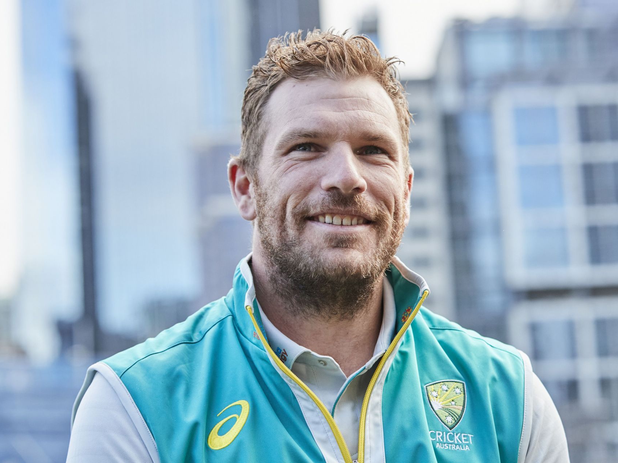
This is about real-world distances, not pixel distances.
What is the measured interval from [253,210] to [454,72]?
41348 millimetres

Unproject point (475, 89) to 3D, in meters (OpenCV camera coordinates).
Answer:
(9.25, -7.88, 39.77)

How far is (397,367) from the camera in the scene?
1.50 meters

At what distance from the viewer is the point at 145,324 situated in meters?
53.3

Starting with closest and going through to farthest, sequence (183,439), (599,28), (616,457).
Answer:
1. (183,439)
2. (616,457)
3. (599,28)

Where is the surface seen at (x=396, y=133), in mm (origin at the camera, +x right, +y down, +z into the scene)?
(193, -216, 1573)

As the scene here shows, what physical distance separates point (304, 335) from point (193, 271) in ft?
177

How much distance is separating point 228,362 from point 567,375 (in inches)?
1425

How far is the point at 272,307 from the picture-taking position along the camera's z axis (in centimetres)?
156

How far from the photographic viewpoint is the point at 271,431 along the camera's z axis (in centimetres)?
132

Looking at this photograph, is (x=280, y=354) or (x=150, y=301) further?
(x=150, y=301)

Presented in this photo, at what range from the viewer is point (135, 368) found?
135cm

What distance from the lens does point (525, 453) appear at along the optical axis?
4.71 feet

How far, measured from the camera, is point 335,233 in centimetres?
141

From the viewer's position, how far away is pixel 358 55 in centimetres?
154

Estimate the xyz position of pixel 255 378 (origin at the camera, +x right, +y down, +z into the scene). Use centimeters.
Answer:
(-10, 29, 140)

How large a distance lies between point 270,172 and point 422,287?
16.0 inches

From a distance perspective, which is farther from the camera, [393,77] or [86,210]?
[86,210]

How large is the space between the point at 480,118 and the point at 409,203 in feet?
130

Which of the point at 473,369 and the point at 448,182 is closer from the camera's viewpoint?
the point at 473,369

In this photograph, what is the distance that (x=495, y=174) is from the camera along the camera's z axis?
1533 inches

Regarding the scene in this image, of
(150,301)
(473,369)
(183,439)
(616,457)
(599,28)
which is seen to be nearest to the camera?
(183,439)

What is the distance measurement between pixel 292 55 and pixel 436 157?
4670 cm
